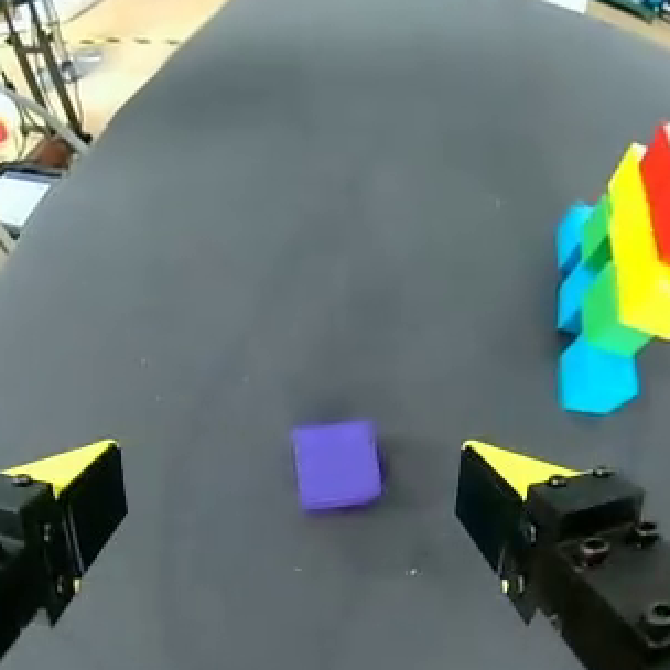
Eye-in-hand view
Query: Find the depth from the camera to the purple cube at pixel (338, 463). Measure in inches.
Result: 6.3 inches
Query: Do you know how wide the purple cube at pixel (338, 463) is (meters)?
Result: 0.031 meters
